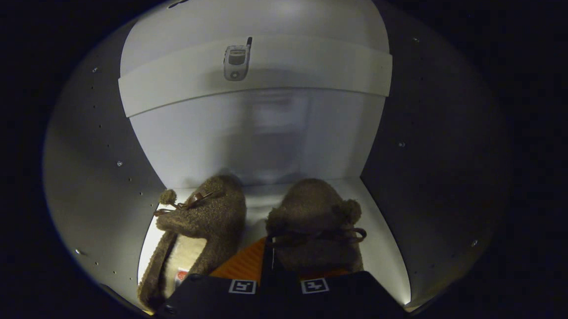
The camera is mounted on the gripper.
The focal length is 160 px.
Prompt: If I'm looking through this camera, how far away is the white cabinet floor seen at (x=385, y=253)? (Unit: cm)
Response: 12.7

Prompt: Quick one: depth of the back wall seen at (x=256, y=140)? (Unit: cm)
Response: 18.1

Prompt: I'd like the distance from the camera to the white shelf seen at (x=256, y=70). (Unit: cm)
Response: 13.0

